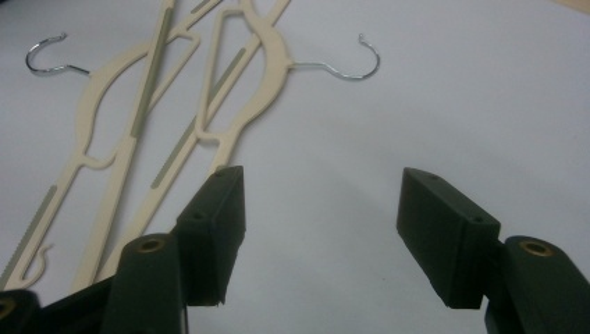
**Where along the depth axis is the point at (395, 201), counting from the camera (centimeters)? Round it. Leave out the unit.**
21

**Where along the depth axis is the point at (116, 17), counting from the camera (centimeters)? Round it. Leave out the unit.**
31

**Where along the depth axis is the point at (201, 139), counting from the camera (centimeters)? Round it. Leave out the unit.**
24

**Where along the depth axis is the point at (336, 96), counting from the camera (centimeters)? Round it. Leave out the unit.**
26

**Where along the depth axis is the point at (277, 202), counting from the camera (centimeters)? Round it. Leave out the unit.**
22

**Where along the depth axis is the point at (299, 162), counting from the camera (centimeters)? Round it. Leave out the unit.**
23

